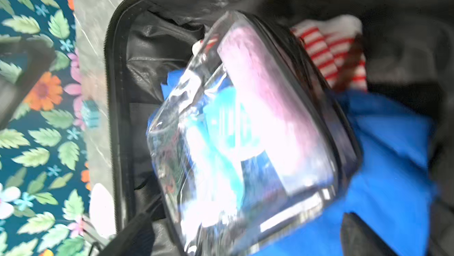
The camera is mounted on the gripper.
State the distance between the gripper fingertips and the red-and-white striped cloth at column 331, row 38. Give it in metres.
0.144 m
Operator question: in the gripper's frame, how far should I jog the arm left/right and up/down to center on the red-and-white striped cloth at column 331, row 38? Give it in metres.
Right 0.072 m; up 0.042 m
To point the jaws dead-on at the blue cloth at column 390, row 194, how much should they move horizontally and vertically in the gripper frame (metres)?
Right 0.089 m; down 0.024 m
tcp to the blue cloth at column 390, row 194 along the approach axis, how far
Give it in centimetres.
3.4 cm
